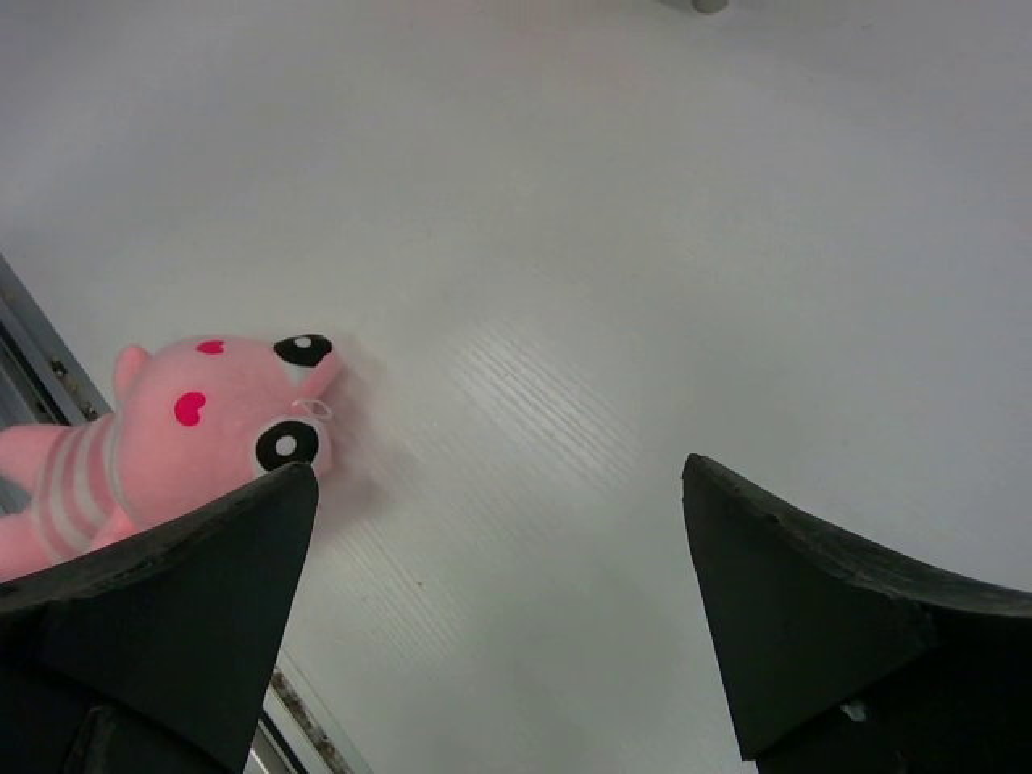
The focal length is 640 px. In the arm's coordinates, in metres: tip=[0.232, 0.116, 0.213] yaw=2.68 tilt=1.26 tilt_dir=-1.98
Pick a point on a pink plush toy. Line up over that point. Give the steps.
Pink plush toy: at (216, 410)
Going straight down, the gripper lands at: (579, 567)
Error right in the picture ~ -0.160 m
Error up in the picture ~ 0.067 m
Picture right, in the arm's axes = (cos(yaw), sin(yaw)) = (cos(2.68), sin(2.68)) = (-0.895, 0.445)
Picture up, in the arm's axes = (-sin(yaw), cos(yaw)) = (-0.445, -0.895)
Move = error right * picture right + error up * picture up = -0.160 * (-0.895, 0.445) + 0.067 * (-0.445, -0.895) = (0.113, -0.131) m
Goal = tip + move = (0.232, 0.116) + (0.113, -0.131) = (0.345, -0.015) m
Distance to move = sqrt(0.113**2 + (-0.131)**2) = 0.173 m
Lined up to begin with (within 0.02 m)? 0.173 >= 0.02, so no
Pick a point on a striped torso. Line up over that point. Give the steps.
Striped torso: at (73, 503)
Going straight down, the gripper lands at: (579, 567)
Error right in the picture ~ -0.253 m
Error up in the picture ~ 0.033 m
Picture right, in the arm's axes = (cos(yaw), sin(yaw)) = (cos(2.68), sin(2.68)) = (-0.895, 0.445)
Picture up, in the arm's axes = (-sin(yaw), cos(yaw)) = (-0.445, -0.895)
Move = error right * picture right + error up * picture up = -0.253 * (-0.895, 0.445) + 0.033 * (-0.445, -0.895) = (0.212, -0.142) m
Goal = tip + move = (0.232, 0.116) + (0.212, -0.142) = (0.444, -0.026) m
Distance to move = sqrt(0.212**2 + (-0.142)**2) = 0.255 m
Lined up to begin with (within 0.02 m)? 0.255 >= 0.02, so no
